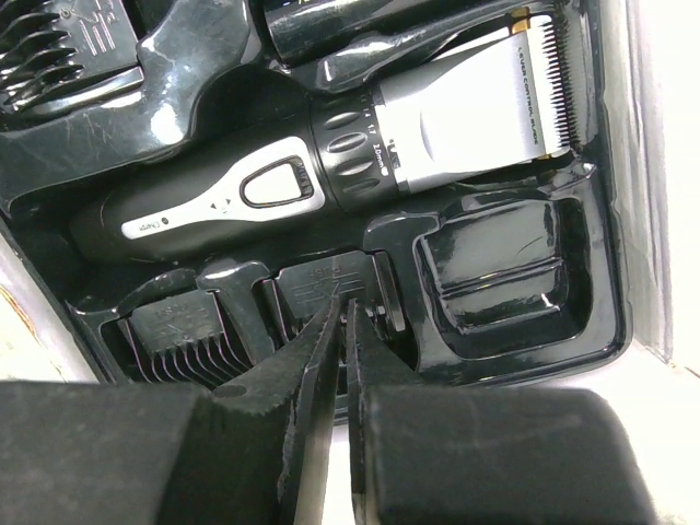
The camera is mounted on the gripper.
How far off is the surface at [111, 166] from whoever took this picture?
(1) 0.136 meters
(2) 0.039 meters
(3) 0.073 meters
(1)
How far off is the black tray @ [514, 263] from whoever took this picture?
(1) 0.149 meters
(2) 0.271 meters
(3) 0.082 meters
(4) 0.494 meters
(1)
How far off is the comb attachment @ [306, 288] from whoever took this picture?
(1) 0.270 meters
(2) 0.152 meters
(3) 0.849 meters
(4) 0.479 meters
(2)
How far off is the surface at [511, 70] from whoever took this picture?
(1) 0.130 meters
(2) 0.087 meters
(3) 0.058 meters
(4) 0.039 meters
(1)
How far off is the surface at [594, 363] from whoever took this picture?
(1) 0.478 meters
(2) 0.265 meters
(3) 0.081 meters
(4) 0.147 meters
(4)
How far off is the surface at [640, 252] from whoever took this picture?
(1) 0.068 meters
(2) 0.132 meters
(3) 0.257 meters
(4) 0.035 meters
(2)
